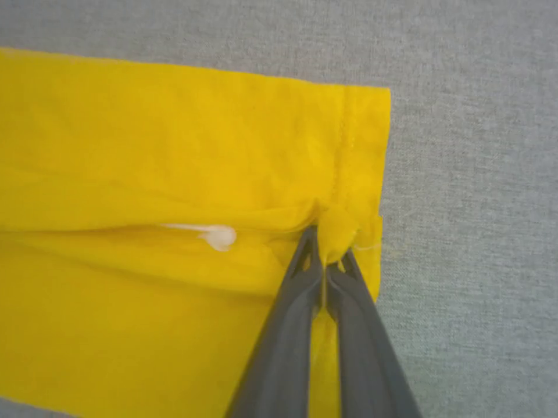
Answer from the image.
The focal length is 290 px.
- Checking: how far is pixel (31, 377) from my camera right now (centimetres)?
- ~11.2 centimetres
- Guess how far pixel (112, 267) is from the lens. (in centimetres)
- ~11.5 centimetres
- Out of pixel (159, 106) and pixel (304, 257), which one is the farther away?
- pixel (159, 106)
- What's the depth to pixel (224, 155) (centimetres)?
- ~11.8 centimetres
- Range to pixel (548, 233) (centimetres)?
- ~10.3 centimetres
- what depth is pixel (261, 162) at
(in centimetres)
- ~11.6 centimetres
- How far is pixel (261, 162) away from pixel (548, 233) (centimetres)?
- ~11.9 centimetres
